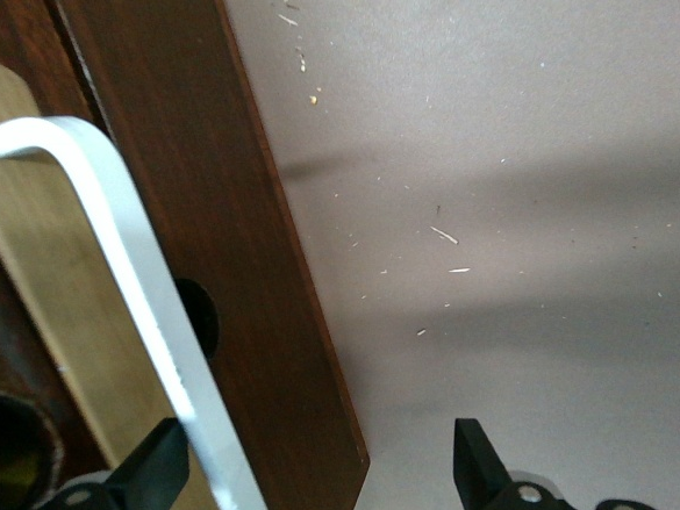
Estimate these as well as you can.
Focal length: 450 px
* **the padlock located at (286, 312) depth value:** not visible
* **lens-to-surface at (234, 438) distance:** 0.15 meters
* **camera-nearest of the surface at (260, 166) and the handle located at (128, 296):** the handle located at (128, 296)
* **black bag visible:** nope
